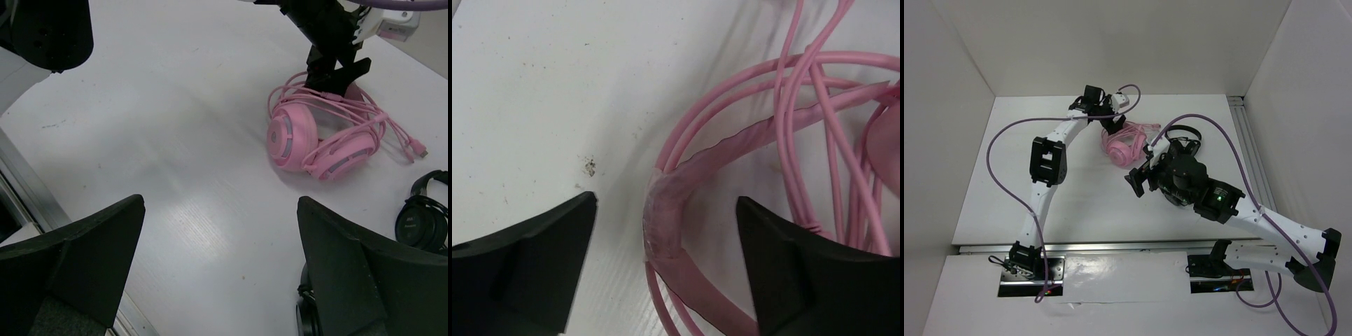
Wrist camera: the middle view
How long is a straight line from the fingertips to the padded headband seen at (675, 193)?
About 0.8 cm straight-line.
